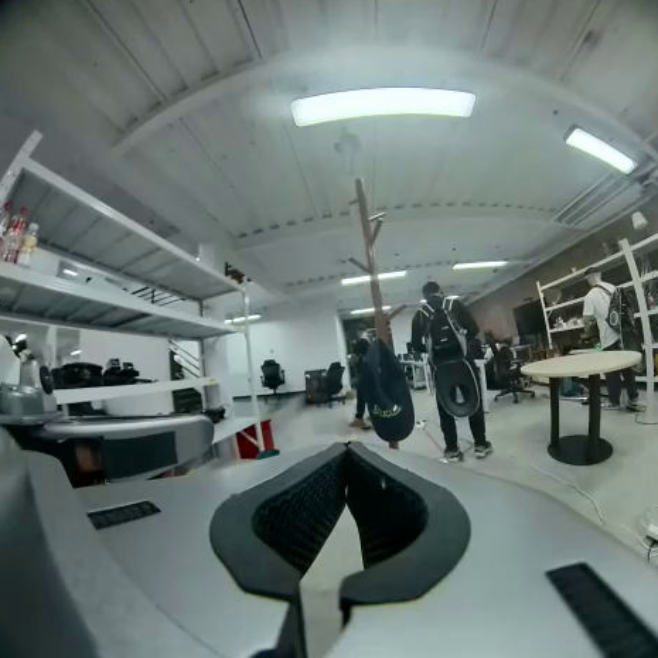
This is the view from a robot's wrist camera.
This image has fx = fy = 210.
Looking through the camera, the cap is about 54.8 cm away.
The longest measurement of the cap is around 28.1 cm.
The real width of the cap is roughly 11.7 cm.
